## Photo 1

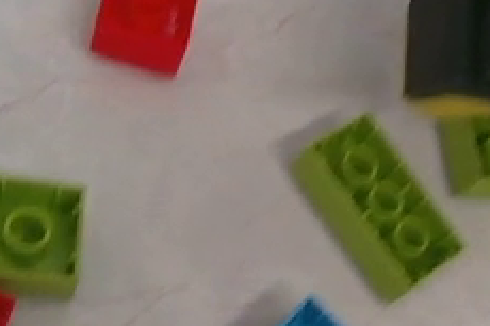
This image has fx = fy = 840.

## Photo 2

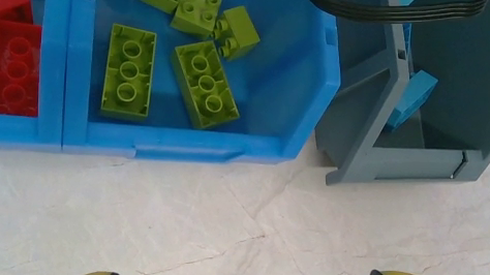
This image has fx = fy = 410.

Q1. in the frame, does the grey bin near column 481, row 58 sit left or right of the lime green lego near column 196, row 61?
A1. Right

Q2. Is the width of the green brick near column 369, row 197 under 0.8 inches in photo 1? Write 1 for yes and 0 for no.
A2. 0

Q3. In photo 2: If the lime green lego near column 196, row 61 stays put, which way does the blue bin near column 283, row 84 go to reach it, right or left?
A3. Left

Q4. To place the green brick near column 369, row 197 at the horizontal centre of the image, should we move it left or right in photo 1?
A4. Left

